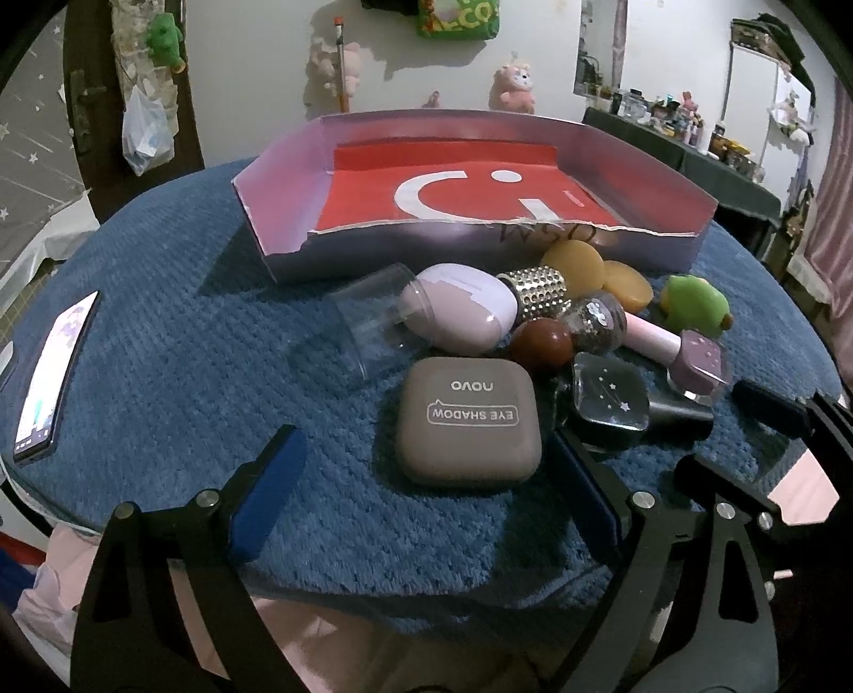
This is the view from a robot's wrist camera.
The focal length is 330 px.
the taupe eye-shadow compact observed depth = 4.1 inches.
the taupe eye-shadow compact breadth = 1.8 inches.
